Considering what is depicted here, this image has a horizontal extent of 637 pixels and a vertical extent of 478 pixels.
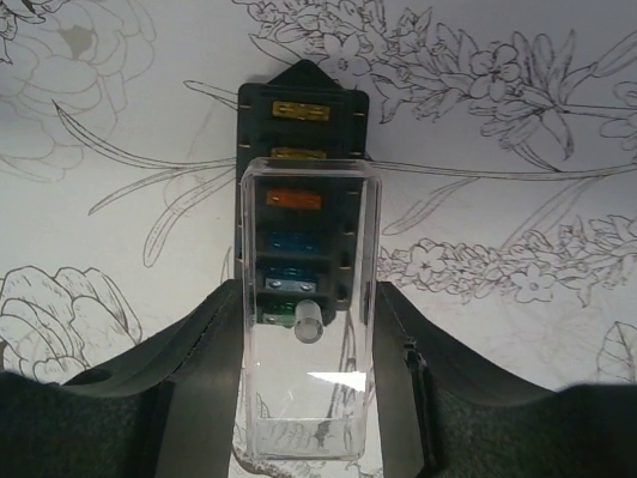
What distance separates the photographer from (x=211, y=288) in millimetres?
217

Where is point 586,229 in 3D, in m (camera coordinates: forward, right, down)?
(0.209, 0.119, -0.004)

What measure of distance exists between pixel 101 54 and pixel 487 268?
0.19 metres

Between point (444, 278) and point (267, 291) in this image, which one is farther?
point (444, 278)

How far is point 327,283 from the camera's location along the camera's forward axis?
18.2 centimetres

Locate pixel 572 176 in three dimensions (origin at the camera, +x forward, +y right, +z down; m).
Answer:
(0.202, 0.110, -0.027)

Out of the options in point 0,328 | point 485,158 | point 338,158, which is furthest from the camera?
point 0,328

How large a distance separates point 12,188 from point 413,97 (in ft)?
0.58

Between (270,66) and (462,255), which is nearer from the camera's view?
(270,66)

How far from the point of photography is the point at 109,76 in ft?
0.62

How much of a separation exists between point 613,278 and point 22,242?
271mm

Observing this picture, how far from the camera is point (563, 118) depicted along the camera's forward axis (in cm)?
19.5

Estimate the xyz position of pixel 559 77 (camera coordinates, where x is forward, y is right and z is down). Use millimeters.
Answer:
(191, 98, -66)

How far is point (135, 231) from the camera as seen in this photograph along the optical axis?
0.21 metres

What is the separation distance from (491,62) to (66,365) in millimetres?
239

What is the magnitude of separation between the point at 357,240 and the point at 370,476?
0.10 metres

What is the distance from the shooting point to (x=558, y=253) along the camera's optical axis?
0.698 ft

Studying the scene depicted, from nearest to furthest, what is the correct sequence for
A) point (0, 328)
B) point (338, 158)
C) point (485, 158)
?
point (338, 158)
point (485, 158)
point (0, 328)

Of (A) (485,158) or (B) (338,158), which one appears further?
(A) (485,158)

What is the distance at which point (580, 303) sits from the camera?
220 millimetres

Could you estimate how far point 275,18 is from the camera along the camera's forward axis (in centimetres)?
18.4

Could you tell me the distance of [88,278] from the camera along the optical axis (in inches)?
8.49

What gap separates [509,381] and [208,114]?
6.27 inches
